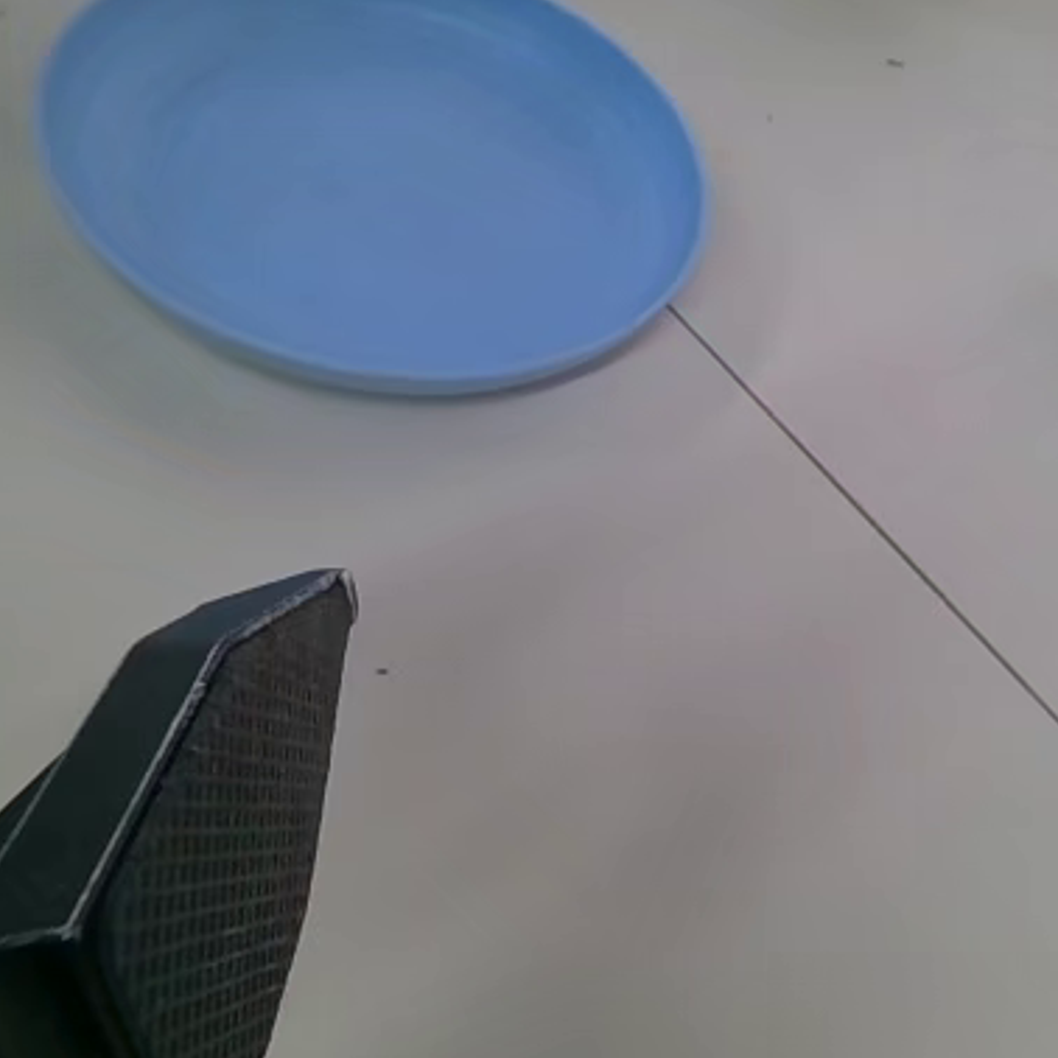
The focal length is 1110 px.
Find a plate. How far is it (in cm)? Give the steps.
Location: (373, 163)
Opposite edges: (48, 59), (688, 272)
Span in the image = √((688 - 48)² + (272 - 59)²) = 675 px
Actual span ≈ 20.0 cm
Distance = focal length × actual span / span in the image = 1110 × 20.0 / 675 = 32.9 cm
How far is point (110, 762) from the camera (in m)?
0.066
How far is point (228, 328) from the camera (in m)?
0.289
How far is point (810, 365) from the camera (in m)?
0.373
